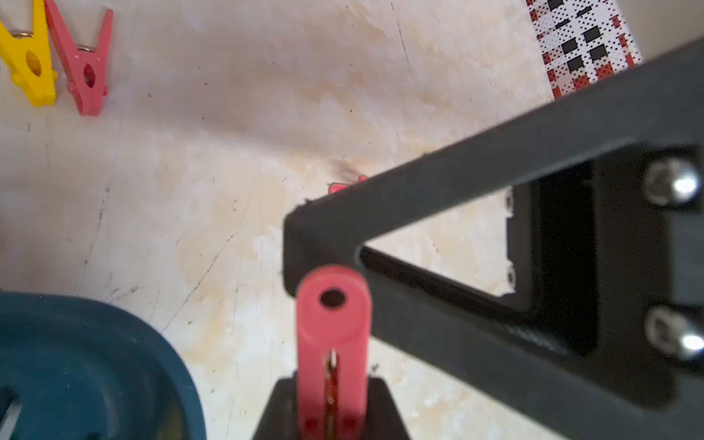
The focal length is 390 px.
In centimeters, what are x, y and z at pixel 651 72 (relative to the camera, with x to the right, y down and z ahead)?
(4.1, -1.9, 5.6)

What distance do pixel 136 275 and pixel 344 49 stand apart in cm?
22.4

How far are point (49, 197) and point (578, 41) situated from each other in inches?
28.54

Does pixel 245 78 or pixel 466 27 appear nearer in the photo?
pixel 245 78

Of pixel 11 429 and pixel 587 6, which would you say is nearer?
pixel 11 429

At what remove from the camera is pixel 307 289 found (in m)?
0.070

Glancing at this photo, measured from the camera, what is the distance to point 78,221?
17.3 cm

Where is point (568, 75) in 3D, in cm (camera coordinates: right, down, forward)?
(34.9, -22.2, 64.4)

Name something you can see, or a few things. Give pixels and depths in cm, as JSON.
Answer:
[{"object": "red clothespin", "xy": [333, 363], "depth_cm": 7.5}, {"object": "yellow clothespin", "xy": [21, 47], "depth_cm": 15.7}]

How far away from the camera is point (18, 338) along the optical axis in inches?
5.57

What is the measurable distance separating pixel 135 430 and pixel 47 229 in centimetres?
8.8

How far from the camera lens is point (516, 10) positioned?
0.584m

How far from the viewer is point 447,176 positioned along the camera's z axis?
67mm

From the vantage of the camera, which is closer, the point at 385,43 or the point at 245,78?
the point at 245,78

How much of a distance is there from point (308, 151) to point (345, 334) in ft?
0.687

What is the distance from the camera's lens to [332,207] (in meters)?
0.074

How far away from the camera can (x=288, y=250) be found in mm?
77

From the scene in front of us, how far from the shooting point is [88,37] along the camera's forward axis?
187mm
